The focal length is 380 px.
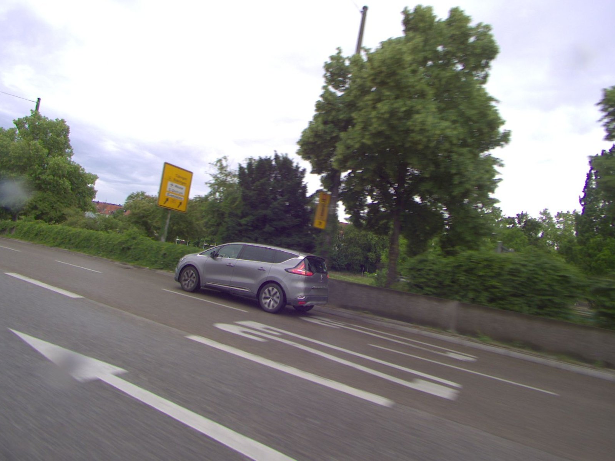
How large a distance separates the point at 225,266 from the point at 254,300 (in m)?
1.78

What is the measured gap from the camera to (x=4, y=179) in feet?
92.7

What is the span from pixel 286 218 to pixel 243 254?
4487mm

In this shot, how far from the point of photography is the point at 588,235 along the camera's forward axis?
38.0 metres

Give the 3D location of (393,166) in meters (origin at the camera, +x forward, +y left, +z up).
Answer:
(12.27, -2.72, 1.96)

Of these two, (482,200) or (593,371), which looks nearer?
(593,371)

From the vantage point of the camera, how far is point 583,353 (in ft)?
30.0

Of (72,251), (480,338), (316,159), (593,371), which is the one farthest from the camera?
(72,251)

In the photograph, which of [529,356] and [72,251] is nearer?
[529,356]

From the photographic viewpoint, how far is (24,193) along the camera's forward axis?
27.3 m

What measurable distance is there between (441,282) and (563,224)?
230 ft

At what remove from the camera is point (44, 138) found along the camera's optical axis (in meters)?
28.1

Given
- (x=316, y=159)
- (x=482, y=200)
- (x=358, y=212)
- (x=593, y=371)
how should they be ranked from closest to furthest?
(x=593, y=371) < (x=482, y=200) < (x=316, y=159) < (x=358, y=212)

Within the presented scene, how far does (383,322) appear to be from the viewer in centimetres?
1059

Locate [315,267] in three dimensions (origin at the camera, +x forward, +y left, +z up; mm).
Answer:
(9237, -185, -869)

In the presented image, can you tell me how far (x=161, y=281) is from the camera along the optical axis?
12.2 meters

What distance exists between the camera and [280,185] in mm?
15692

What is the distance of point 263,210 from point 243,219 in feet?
3.20

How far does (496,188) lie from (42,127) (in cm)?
3113

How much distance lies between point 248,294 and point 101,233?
12980 millimetres

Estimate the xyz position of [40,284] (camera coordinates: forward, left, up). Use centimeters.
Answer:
(764, 559, -109)

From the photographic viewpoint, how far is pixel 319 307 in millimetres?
9120

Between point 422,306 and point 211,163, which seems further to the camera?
point 211,163
